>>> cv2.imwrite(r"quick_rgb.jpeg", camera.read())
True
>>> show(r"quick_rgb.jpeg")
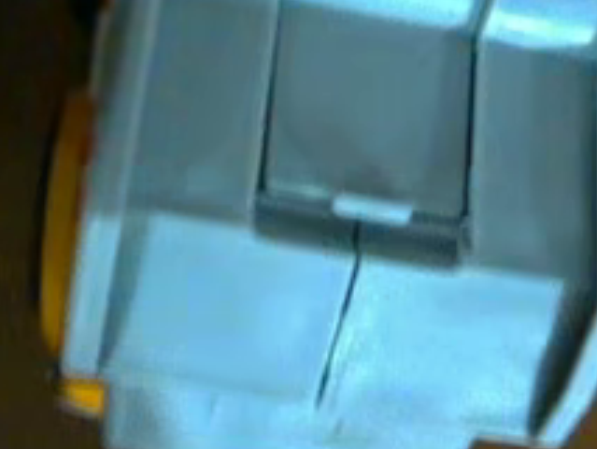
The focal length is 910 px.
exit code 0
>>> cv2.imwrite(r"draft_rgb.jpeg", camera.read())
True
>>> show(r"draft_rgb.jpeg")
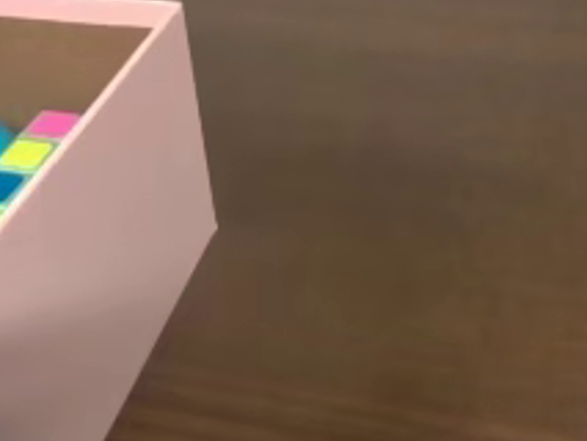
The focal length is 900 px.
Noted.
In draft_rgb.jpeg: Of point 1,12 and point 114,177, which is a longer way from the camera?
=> point 1,12
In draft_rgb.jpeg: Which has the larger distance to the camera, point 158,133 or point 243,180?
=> point 243,180
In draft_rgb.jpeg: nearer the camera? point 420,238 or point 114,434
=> point 114,434
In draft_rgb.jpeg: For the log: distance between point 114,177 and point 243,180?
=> 12.4cm
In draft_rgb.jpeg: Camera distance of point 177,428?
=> 31.1cm
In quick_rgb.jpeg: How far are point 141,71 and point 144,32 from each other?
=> 0.4cm
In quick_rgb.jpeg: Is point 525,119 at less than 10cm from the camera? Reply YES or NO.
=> YES
